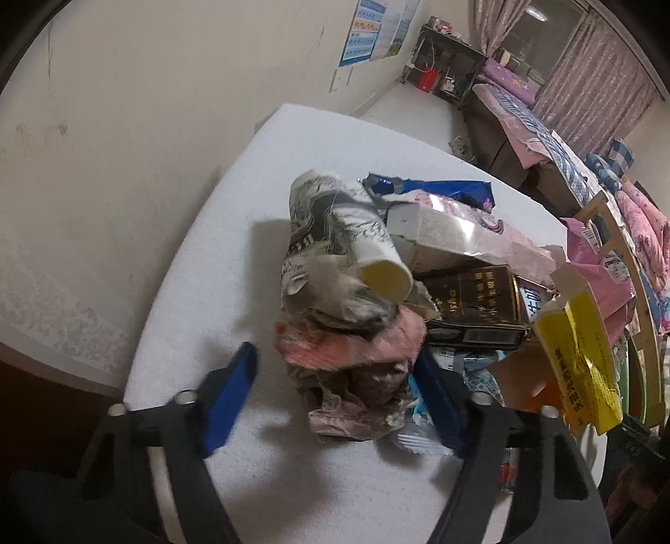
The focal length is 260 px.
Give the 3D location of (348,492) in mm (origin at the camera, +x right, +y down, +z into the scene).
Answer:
(7, 115, 106)

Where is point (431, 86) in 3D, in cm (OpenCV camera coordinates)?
(98.6, -201.7, 194.0)

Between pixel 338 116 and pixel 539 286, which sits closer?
pixel 539 286

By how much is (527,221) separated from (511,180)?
0.69m

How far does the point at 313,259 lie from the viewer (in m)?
0.11

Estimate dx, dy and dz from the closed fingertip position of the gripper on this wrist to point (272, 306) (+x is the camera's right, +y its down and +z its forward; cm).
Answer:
(-3.7, -2.1, 1.8)

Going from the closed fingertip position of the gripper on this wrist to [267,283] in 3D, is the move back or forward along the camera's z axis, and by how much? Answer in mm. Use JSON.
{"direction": "forward", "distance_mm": 24}

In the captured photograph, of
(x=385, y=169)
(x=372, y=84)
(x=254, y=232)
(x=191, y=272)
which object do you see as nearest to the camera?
(x=191, y=272)

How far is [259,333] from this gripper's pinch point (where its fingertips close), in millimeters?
44

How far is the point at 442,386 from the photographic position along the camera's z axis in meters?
0.08

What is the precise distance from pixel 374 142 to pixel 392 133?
48 millimetres

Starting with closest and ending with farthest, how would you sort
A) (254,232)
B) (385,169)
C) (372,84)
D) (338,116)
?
(254,232)
(385,169)
(338,116)
(372,84)

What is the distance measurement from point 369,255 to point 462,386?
6.1 cm

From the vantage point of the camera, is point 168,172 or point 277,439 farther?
point 168,172

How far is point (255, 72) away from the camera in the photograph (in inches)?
13.02

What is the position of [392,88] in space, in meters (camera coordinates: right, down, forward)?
(0.495, -1.688, 1.727)

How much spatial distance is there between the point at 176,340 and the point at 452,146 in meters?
1.68

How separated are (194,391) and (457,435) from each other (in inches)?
3.40

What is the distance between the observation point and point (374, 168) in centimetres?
23.9

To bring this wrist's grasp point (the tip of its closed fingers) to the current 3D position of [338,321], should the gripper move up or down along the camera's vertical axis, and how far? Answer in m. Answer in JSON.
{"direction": "up", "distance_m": 0.021}

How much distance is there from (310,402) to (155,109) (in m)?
0.35

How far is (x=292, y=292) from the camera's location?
10.6 cm

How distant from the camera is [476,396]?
0.233ft

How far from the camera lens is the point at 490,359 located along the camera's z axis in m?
0.13

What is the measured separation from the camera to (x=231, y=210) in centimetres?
17.5

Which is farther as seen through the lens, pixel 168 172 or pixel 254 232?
pixel 168 172

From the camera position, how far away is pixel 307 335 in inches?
3.71
